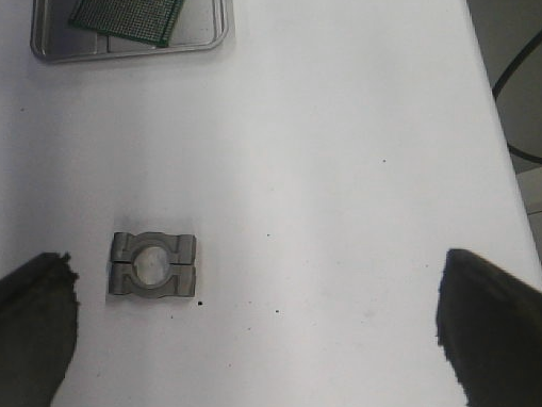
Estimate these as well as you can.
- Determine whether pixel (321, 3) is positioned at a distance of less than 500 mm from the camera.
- Yes.
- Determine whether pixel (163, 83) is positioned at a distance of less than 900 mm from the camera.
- Yes.
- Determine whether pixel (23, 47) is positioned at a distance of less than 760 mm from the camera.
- Yes.
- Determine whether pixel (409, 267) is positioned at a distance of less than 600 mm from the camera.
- Yes.
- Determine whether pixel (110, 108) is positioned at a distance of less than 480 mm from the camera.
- Yes.
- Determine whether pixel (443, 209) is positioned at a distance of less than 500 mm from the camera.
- Yes.
